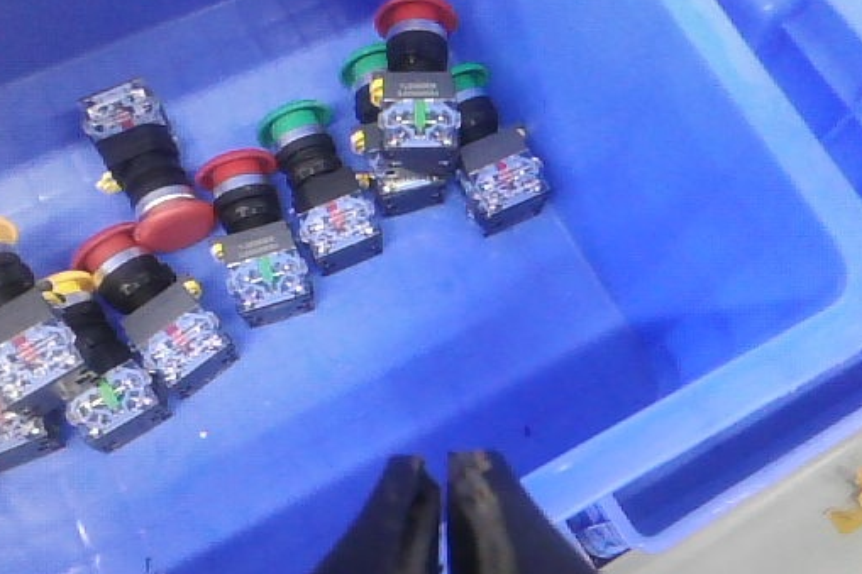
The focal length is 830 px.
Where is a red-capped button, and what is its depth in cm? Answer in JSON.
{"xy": [410, 5], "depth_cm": 38.1}
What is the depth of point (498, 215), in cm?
39.4
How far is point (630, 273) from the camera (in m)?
0.373
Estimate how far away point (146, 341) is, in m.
0.360
